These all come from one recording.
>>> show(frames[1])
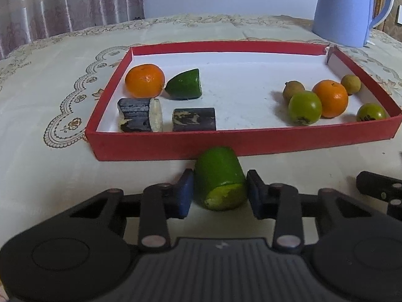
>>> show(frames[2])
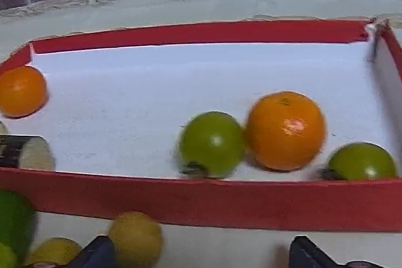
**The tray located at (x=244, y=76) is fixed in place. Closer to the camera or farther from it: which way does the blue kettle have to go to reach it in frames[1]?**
closer

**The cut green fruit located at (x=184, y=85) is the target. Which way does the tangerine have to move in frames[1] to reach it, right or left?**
left

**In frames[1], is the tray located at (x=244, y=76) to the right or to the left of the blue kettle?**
left

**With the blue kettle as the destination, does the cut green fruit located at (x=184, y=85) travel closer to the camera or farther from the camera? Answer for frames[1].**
farther

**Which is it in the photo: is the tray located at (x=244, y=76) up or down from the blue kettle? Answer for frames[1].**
down

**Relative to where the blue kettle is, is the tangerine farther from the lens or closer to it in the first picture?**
closer

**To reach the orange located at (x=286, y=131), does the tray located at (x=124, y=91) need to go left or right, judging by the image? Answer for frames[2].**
right

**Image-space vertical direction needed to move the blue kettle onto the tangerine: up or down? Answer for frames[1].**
down

